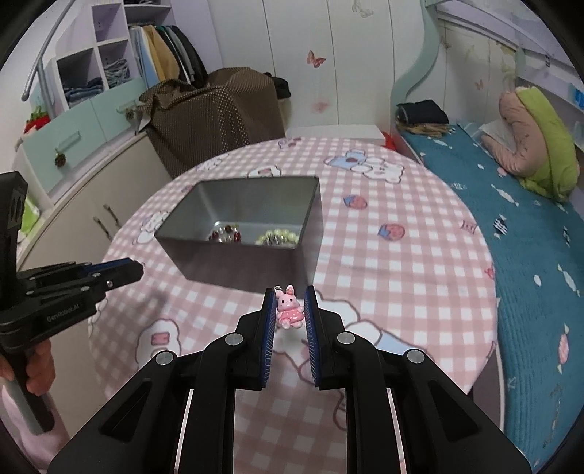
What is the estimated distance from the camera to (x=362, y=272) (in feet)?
0.676

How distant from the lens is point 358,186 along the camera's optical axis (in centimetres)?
30.4

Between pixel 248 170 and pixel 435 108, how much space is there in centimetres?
135.1

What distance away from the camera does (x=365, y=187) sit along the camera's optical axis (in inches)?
11.79

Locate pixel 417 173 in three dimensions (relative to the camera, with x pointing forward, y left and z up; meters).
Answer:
(0.309, -0.209, 0.111)

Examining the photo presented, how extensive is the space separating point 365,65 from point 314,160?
1.307m

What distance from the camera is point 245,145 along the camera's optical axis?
0.847 meters

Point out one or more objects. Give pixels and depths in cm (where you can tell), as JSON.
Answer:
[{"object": "pearl bracelet", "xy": [277, 236]}, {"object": "bed", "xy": [511, 226]}, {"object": "pink bunny charm", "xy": [289, 307], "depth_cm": 12.8}, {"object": "grey metal tin", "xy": [241, 272], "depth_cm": 18.8}]

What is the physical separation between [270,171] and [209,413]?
37.2 cm

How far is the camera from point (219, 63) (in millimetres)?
1134

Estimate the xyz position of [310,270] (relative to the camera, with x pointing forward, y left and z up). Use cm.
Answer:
(19.2, -2.0, -2.4)

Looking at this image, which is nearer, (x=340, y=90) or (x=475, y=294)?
(x=475, y=294)

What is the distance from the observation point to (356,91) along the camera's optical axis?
1.228 meters

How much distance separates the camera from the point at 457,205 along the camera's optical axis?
245 mm

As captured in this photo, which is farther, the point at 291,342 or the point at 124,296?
the point at 124,296

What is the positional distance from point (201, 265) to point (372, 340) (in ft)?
0.535

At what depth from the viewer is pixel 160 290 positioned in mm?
230

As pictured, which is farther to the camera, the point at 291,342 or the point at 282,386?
the point at 291,342
